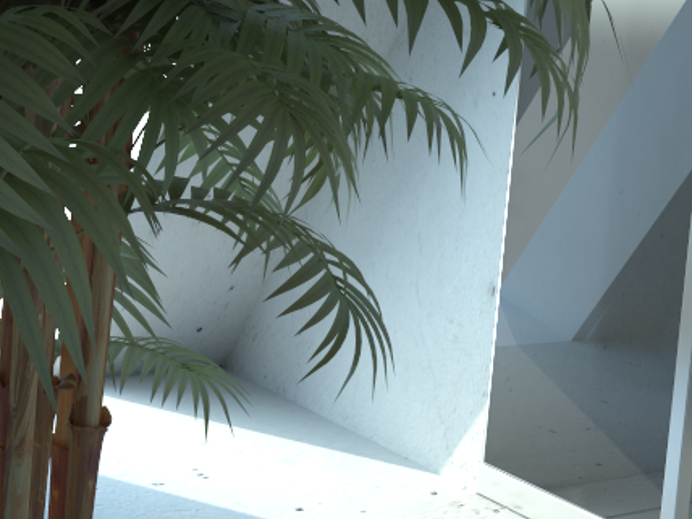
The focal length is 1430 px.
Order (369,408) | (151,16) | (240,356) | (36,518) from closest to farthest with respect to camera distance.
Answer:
(151,16), (36,518), (369,408), (240,356)

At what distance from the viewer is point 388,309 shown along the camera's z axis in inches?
115

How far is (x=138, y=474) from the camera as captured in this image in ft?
8.81

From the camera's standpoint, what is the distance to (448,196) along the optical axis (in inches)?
108

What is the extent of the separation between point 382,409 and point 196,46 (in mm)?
1961

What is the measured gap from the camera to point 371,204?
2.98m

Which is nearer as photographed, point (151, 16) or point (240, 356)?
point (151, 16)

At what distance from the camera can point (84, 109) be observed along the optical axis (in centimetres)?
104

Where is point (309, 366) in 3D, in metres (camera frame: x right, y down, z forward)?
(-0.08, 0.23, 3.19)

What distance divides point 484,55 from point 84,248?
4.87ft

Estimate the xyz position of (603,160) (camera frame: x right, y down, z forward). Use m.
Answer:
(0.43, -0.16, 2.37)

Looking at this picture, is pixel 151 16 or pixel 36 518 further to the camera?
pixel 36 518

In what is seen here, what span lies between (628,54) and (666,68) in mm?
97

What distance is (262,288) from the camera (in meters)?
3.35

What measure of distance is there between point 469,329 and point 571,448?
344mm

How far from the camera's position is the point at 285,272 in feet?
10.7

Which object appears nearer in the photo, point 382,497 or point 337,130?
point 337,130

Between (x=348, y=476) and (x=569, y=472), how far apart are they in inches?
18.5

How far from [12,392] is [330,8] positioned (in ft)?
5.51

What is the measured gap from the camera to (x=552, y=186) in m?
2.49

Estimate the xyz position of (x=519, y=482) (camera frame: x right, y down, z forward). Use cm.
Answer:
(31, 40, 257)

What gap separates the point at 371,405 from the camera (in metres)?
2.99

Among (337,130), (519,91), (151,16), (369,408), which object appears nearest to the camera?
(337,130)
